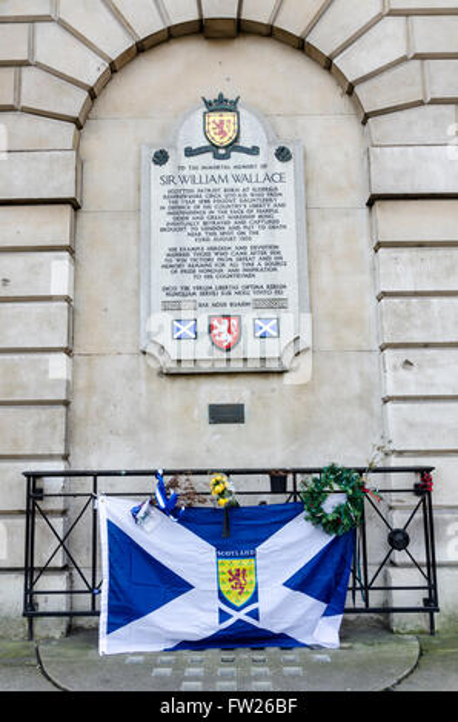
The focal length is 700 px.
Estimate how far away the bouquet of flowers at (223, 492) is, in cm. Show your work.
Endpoints: (218, 472), (228, 508)
Physical size ≈ 34.4 cm
Size in pixels = √((228 − 218)² + (508 − 472)²) = 37 px
Depth = focal length × physical size / size in pixels = 700 × 34.4 / 37 = 650.8 cm
